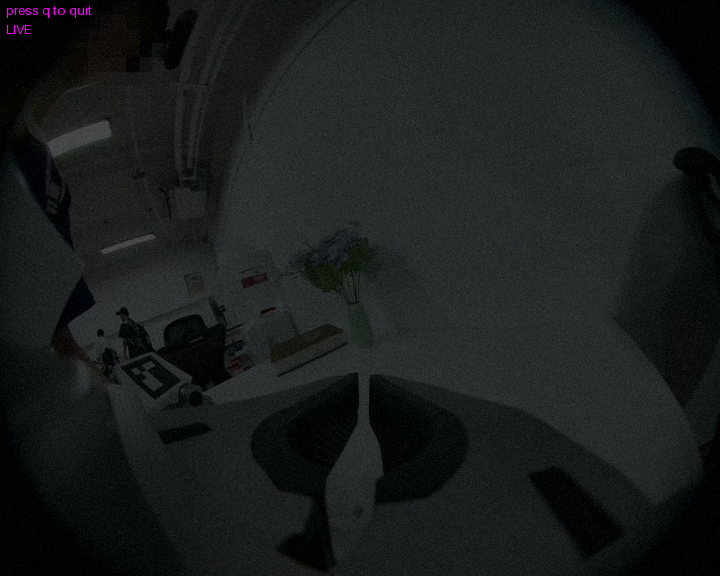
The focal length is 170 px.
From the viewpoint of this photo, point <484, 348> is 11.3 inches away.
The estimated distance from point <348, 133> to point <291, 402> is 26.4 inches.
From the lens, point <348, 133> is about 17.3 inches away.
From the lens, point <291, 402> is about 2.6 inches away.
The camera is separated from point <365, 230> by 20.0 inches.
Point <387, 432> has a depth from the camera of 2.9 inches.
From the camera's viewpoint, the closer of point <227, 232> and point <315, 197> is point <315, 197>.
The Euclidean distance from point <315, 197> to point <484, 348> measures 28.4 inches.
